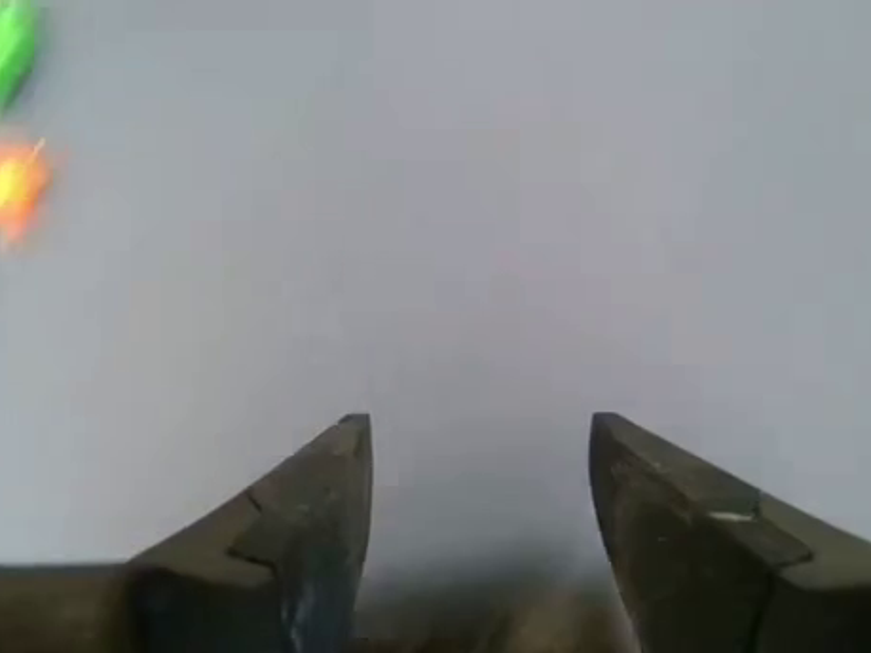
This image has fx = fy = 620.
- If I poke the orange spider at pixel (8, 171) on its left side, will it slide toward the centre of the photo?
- Yes.
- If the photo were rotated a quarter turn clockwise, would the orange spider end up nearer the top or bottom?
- Top.
